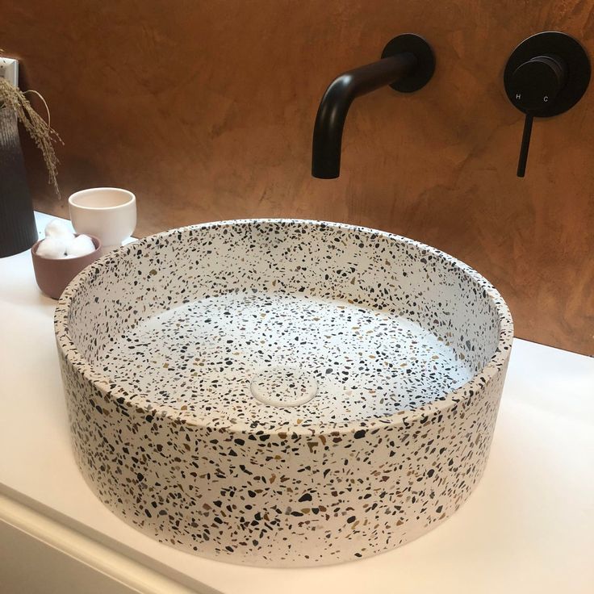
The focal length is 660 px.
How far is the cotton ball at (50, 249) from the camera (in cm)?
98.7
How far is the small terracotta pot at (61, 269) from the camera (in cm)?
98.0
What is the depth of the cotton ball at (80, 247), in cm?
100.6
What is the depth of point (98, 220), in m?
1.058
